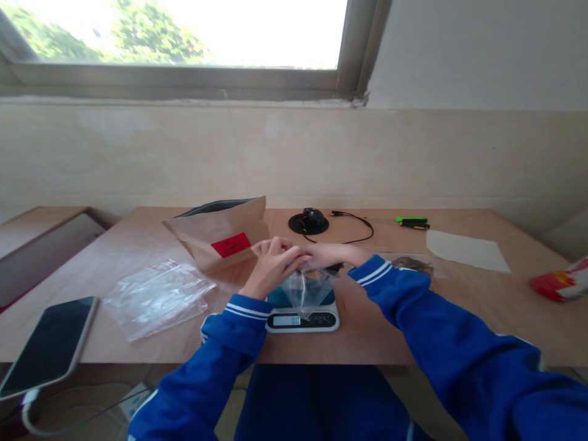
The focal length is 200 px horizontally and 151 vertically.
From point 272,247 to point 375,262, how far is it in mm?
153

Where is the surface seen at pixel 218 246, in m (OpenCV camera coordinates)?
(-0.142, 0.065, 0.372)

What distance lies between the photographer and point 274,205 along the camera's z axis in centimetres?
68.6

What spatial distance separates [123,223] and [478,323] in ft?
2.721

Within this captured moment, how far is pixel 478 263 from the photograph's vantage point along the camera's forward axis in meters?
0.474

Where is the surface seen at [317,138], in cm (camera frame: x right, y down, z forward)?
(6.2, -28.2, 50.8)

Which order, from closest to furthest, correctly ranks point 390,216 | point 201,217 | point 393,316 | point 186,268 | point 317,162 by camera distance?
point 393,316 → point 201,217 → point 186,268 → point 317,162 → point 390,216

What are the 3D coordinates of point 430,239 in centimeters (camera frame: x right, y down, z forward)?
(38.2, 7.0, 54.0)

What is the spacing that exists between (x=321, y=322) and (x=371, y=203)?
51.2 cm

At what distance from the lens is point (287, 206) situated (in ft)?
2.247

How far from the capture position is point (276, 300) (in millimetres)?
357

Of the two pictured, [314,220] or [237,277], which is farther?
[314,220]

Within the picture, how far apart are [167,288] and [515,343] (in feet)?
1.748

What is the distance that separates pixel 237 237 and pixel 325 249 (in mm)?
171

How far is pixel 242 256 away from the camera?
0.489 metres

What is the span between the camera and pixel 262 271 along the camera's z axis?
31.0cm

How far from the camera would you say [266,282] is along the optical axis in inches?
11.90

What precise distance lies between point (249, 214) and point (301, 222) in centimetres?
24.3

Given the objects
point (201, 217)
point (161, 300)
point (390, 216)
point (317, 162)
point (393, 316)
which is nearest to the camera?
point (393, 316)

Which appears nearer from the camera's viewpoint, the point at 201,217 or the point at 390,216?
the point at 201,217

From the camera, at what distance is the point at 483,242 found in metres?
0.525

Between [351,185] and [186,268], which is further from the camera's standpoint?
[351,185]

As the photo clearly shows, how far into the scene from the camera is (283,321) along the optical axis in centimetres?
34.6
